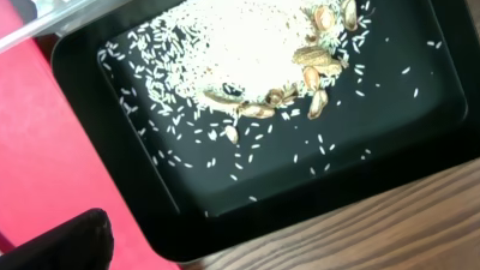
From the tips of the fingers, how far forward along the approach axis is the black tray located at (425, 133)?
A. 18 centimeters
B. 39 centimeters
-> A. 18 centimeters
Left or right: which way must the jaws travel to line up with the black tray located at (425, 133)?
A. right
B. left
-> A. right
